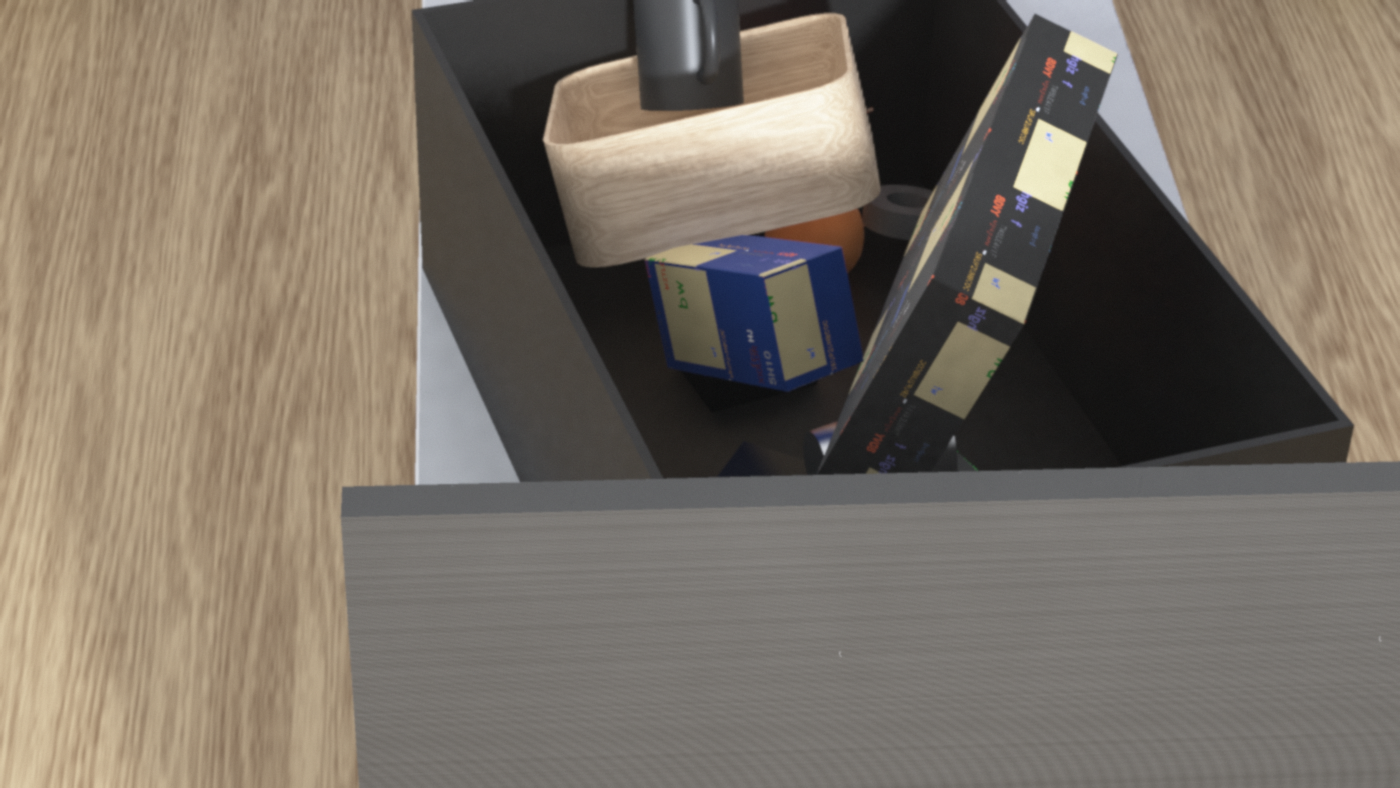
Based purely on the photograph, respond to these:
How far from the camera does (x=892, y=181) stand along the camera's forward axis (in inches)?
87.47

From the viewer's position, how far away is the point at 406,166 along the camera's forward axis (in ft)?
11.331

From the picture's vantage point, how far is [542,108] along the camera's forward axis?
2.072 metres

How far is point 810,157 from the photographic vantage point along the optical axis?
1.860 m

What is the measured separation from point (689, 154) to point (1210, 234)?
164.1cm

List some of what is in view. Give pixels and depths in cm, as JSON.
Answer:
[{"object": "bin", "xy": [713, 152], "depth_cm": 185.9}]

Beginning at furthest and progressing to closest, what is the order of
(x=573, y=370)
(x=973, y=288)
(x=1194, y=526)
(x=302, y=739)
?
(x=302, y=739) > (x=573, y=370) > (x=973, y=288) > (x=1194, y=526)

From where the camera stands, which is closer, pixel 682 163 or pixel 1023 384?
pixel 682 163

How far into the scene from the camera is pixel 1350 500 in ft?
4.112

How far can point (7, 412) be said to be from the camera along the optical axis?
10.076ft

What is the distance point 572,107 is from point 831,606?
2.721ft

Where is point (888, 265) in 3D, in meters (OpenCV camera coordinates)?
(0.140, -0.095, 2.143)

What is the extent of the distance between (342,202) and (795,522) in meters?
2.218

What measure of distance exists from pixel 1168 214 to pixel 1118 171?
71 millimetres

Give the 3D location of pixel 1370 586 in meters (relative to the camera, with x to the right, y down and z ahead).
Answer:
(0.298, 0.085, 1.286)

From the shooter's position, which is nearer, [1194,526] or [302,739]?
[1194,526]

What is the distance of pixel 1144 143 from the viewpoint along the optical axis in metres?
2.286

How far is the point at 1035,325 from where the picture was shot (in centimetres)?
206.7
